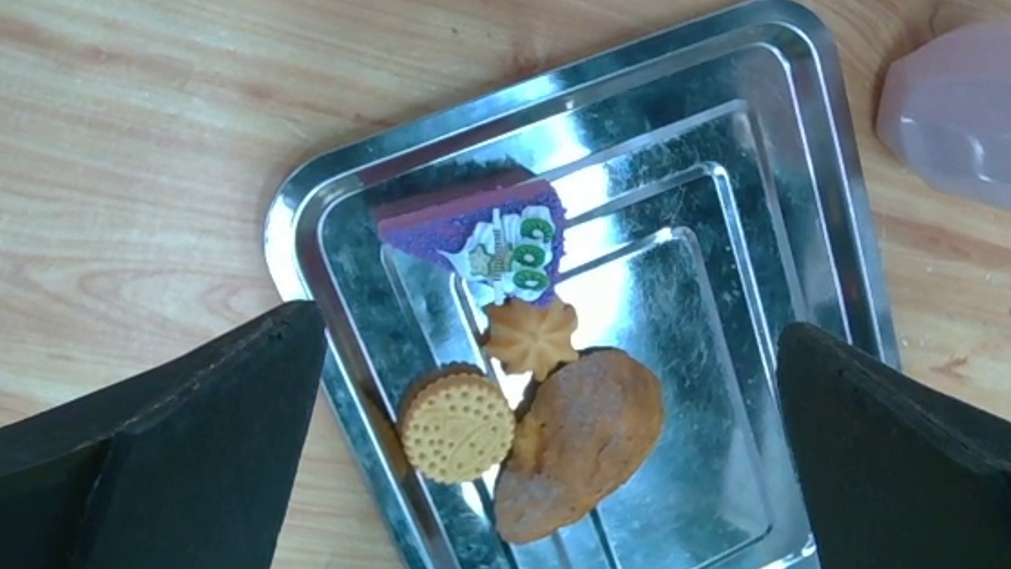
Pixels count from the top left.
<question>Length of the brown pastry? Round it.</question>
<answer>Approximately 10 centimeters.</answer>
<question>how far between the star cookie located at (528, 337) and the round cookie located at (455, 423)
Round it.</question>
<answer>Approximately 5 centimeters.</answer>
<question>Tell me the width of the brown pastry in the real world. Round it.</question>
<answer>Approximately 5 centimeters.</answer>
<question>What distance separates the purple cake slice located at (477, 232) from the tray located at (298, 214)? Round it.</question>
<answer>Approximately 7 centimeters.</answer>
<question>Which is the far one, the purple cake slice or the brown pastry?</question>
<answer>The brown pastry.</answer>
